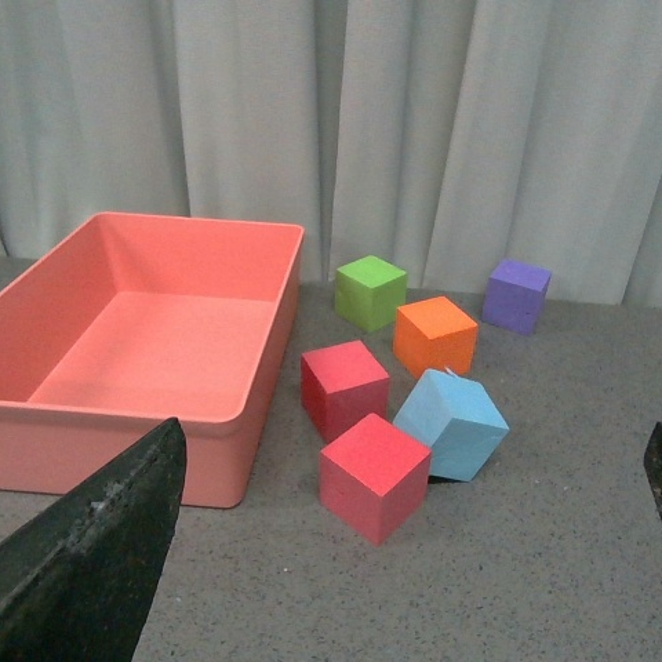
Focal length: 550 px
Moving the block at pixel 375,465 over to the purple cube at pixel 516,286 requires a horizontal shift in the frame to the right.
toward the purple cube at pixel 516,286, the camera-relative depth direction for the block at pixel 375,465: farther
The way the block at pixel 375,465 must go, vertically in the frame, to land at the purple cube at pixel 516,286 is up.
